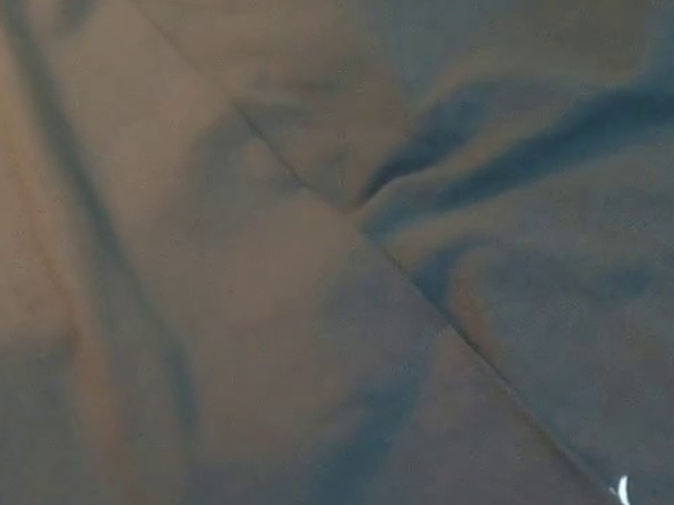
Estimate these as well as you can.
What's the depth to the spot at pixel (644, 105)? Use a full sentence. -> The camera sees the spot at pixel (644, 105) at a depth of 44.2 centimetres.
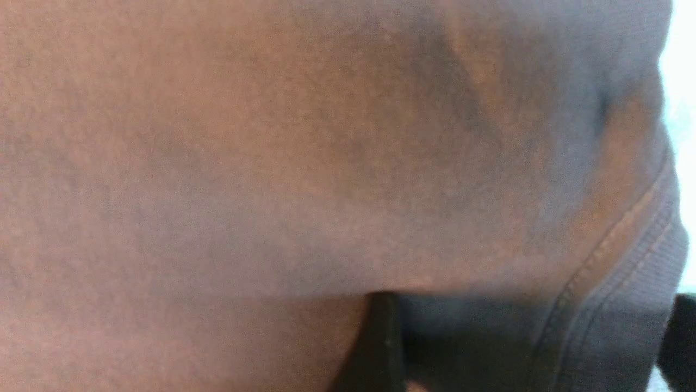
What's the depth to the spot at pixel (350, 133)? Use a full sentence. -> The camera sees the spot at pixel (350, 133) at a depth of 10.8 centimetres.
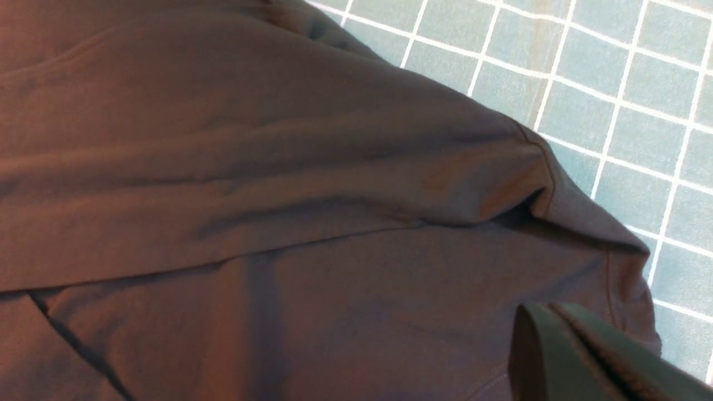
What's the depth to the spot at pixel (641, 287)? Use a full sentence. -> The camera sees the spot at pixel (641, 287) at a depth of 31.4 centimetres.
